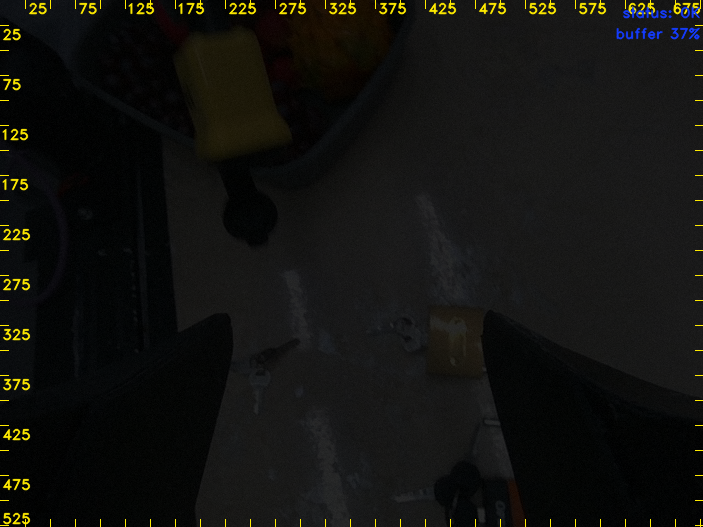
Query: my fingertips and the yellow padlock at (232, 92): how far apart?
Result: 8.3 cm
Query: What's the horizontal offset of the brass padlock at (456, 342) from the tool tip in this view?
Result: right: 7.9 cm
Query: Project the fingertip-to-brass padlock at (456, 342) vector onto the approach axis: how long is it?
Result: 9.7 cm
